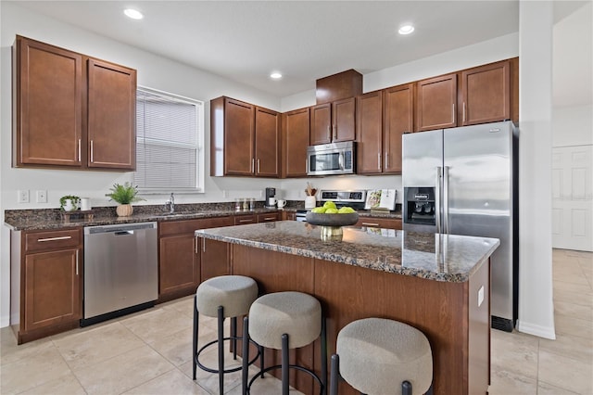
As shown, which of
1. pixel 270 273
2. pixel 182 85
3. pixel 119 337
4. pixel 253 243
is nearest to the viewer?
pixel 253 243

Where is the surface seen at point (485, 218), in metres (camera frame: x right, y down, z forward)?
(1.70, 0.19, 2.76)

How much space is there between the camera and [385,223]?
3561 millimetres

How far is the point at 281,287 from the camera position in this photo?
1876mm

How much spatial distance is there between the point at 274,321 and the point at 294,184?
154 inches

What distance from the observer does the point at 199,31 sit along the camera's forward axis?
10.3 feet

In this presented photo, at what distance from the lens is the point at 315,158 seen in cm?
451

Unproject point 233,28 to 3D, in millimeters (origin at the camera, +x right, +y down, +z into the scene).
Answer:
(-639, -1702, 3088)

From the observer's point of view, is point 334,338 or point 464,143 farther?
point 464,143

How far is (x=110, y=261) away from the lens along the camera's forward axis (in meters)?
2.81

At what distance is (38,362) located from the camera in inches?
84.6

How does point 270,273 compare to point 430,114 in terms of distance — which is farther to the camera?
point 430,114

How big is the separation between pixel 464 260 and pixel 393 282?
32 centimetres

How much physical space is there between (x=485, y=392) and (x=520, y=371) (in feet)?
2.12

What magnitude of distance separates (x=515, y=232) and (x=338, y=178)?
8.00 feet

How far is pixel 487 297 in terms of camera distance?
5.36ft

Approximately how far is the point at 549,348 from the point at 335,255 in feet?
7.40

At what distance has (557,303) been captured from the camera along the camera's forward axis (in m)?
3.24

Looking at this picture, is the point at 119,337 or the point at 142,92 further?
the point at 142,92

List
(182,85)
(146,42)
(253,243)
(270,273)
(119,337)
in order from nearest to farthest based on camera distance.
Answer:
1. (253,243)
2. (270,273)
3. (119,337)
4. (146,42)
5. (182,85)

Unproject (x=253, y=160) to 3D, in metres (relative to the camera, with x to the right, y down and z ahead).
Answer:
(-0.64, -0.55, 4.57)

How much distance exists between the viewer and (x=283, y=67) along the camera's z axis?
4074mm

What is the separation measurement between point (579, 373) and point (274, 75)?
14.1ft
